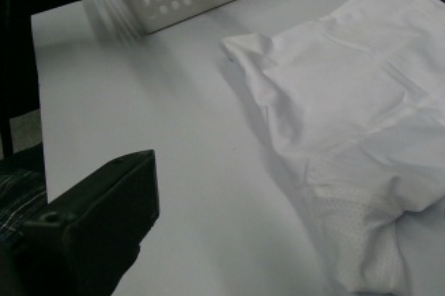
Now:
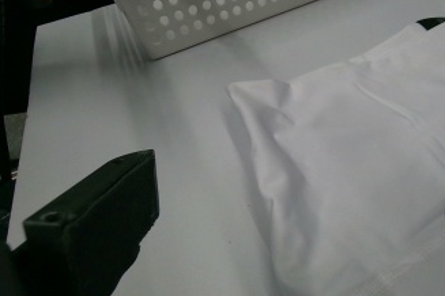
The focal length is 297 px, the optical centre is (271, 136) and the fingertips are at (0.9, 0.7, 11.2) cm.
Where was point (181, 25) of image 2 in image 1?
[173, 0]
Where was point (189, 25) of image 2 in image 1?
[180, 0]
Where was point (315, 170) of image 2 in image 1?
[298, 92]
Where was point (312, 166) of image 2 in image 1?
[295, 90]
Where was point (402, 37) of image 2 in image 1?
out of view
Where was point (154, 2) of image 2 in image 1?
out of view
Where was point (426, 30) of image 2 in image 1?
out of view
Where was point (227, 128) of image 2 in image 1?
[223, 75]
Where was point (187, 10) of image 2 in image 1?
out of view
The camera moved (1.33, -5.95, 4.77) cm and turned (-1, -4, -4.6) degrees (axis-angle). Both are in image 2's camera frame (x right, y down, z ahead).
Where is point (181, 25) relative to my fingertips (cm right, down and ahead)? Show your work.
In image 1: (173, 0)
Lens distortion: small
Corrected for the turn = (173, 0) rotated by (1, 4, 4.6) degrees = (206, -10)
Shift in y = -10 − 25 = -35 px
Pixels from centre = -10 − 136 = -146 px
Depth = (focal length × move down − pixels from centre × move ahead) / shift = (297 × (-5.95) − (-146) × 4.77) / (-35) = (-1767.15 − (-696.42)) / (-35) = -1070.73 / (-35) = 30.6 cm
Right of the camera ≈ -9.3 cm
Down from the camera ≈ -11.6 cm
Offset = (right, down, depth) − fingertips = (-9.3, -11.6, 30.6) − (0.9, 0.7, 11.2) = (-10.2, -12.3, 19.4) cm
Between the fingers? no
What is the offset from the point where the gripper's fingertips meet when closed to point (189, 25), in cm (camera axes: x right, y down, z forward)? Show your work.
In image 1: (180, 0)
Lens distortion: small
Corrected for the turn = (180, 0) rotated by (1, 4, 4.6) degrees = (213, -10)
Shift in y = -10 − 25 = -35 px
Pixels from centre = -10 − 136 = -146 px
Depth = (focal length × move down − pixels from centre × move ahead) / shift = (297 × (-5.95) − (-146) × 4.77) / (-35) = (-1767.15 − (-696.42)) / (-35) = -1070.73 / (-35) = 30.6 cm
Right of the camera ≈ -8.5 cm
Down from the camera ≈ -11.6 cm
Offset = (right, down, depth) − fingertips = (-8.5, -11.6, 30.6) − (0.9, 0.7, 11.2) = (-9.4, -12.3, 19.4) cm
Between the fingers? no
